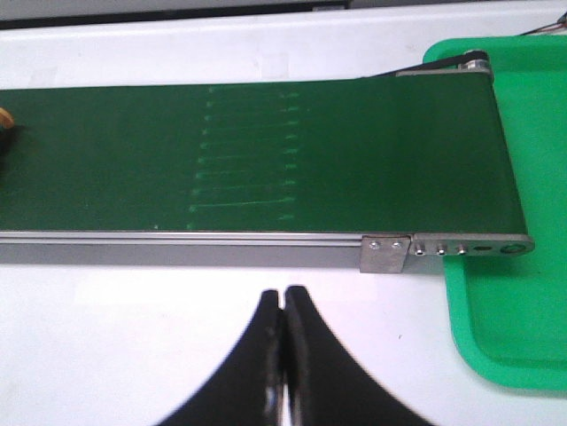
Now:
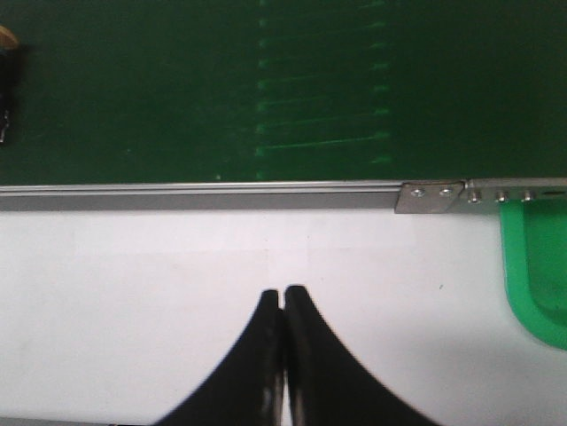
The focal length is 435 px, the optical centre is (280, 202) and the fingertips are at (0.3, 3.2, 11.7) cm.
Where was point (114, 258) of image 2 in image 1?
[109, 307]
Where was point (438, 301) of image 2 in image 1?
[398, 349]
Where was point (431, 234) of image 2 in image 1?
[388, 291]
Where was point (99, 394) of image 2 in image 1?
out of view
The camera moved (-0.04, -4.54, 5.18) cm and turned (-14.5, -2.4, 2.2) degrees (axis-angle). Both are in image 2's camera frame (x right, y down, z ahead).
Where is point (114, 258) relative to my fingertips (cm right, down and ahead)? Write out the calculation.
Match in image 1: (109, 307)
Lens distortion: small
Without the rotation = (109, 307) rotated by (14.5, 2.4, -2.2) degrees = (136, 200)
Shift in y = 200 − 258 = -58 px
Pixels from centre = 200 − 202 = -2 px
Depth = (focal length × move down − pixels from centre × move ahead) / shift = (435 × (-4.54) − (-2) × 5.18) / (-58) = (-1974.9 − (-10.36)) / (-58) = -1964.54 / (-58) = 33.9 cm
Right of the camera = (x − centre x) × depth / focal length = (114 − 280) × 33.9 / 435 = -12.9 cm
Down from the camera = (y − centre y) × depth / focal length = (258 − 202) × 33.9 / 435 = 4.4 cm
From the fingertips = (right, down, depth) − fingertips = (-12.9, 4.4, 33.9) − (0.3, 3.2, 11.7) = (-13.2, 1.2, 22.2) cm
If I closed now, would that point be between the fingertips? no
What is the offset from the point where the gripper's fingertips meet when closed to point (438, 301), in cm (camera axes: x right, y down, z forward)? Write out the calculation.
Match in image 1: (398, 349)
Lens distortion: small
Without the rotation = (398, 349) rotated by (14.5, 2.4, -2.2) degrees = (415, 230)
Shift in y = 230 − 301 = -71 px
Pixels from centre = 230 − 202 = 28 px
Depth = (focal length × move down − pixels from centre × move ahead) / shift = (435 × (-4.54) − 28 × 5.18) / (-71) = (-1974.9 − 145.04) / (-71) = -2119.94 / (-71) = 29.9 cm
Right of the camera = (x − centre x) × depth / focal length = (438 − 280) × 29.9 / 435 = 10.9 cm
Down from the camera = (y − centre y) × depth / focal length = (301 − 202) × 29.9 / 435 = 6.8 cm
From the fingertips = (right, down, depth) − fingertips = (10.9, 6.8, 29.9) − (0.3, 3.2, 11.7) = (10.6, 3.6, 18.2) cm
If I closed now, would that point be between the fingertips? no
